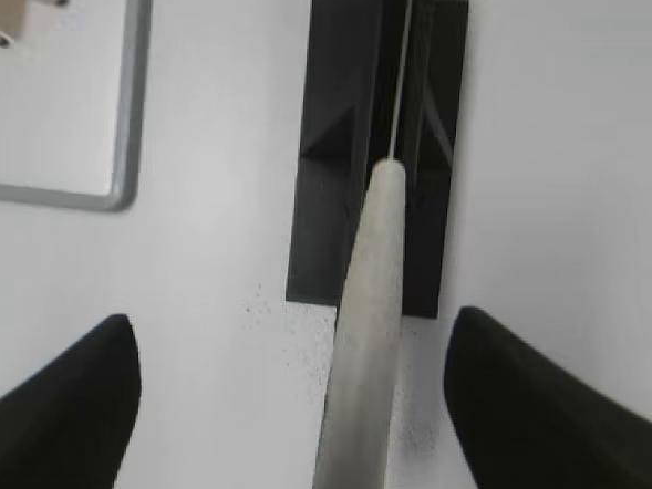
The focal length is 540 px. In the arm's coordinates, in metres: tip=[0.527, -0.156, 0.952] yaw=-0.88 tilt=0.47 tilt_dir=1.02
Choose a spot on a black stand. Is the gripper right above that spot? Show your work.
Black stand: at (331, 162)
Going straight down, the gripper lands at: (339, 293)
Offset right in the picture ≈ -0.003 m
Offset up in the picture ≈ 0.069 m
Picture right, in the arm's axes = (cos(yaw), sin(yaw)) = (cos(-0.88), sin(-0.88)) = (0.637, -0.771)
Picture up, in the arm's axes = (-sin(yaw), cos(yaw)) = (0.771, 0.637)
Move = offset right · picture right + offset up · picture up = -0.003 · (0.637, -0.771) + 0.069 · (0.771, 0.637) = (0.051, 0.046) m
Goal = tip + move = (0.527, -0.156) + (0.051, 0.046) = (0.578, -0.110) m
Length of the move = √(0.051² + 0.046²) = 0.069 m
Lined up (within 0.02 m)? 0.069 ≥ 0.02, so no
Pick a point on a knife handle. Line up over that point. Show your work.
Knife handle: at (370, 329)
Going straight down, the gripper lands at: (339, 293)
Offset right in the picture ≈ 0.017 m
Offset up in the picture ≈ 0.002 m
Picture right, in the arm's axes = (cos(yaw), sin(yaw)) = (cos(-0.88), sin(-0.88)) = (0.637, -0.771)
Picture up, in the arm's axes = (-sin(yaw), cos(yaw)) = (0.771, 0.637)
Move = offset right · picture right + offset up · picture up = 0.017 · (0.637, -0.771) + 0.002 · (0.771, 0.637) = (0.012, -0.012) m
Goal = tip + move = (0.527, -0.156) + (0.012, -0.012) = (0.539, -0.168) m
Length of the move = √(0.012² + (-0.012)²) = 0.017 m
Lined up before the move (within 0.02 m)? 0.017 < 0.02, so yes
